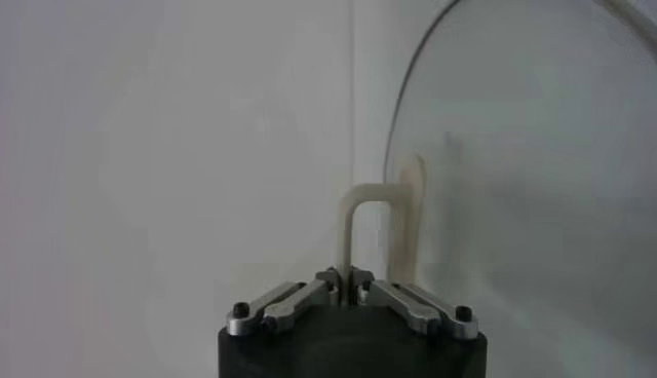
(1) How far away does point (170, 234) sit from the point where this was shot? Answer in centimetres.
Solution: 46.5
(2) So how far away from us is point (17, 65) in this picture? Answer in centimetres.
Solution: 37.7
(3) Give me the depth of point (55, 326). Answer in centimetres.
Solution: 47.8
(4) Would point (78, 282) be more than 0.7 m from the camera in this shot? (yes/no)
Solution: no
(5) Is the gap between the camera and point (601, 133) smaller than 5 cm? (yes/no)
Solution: no
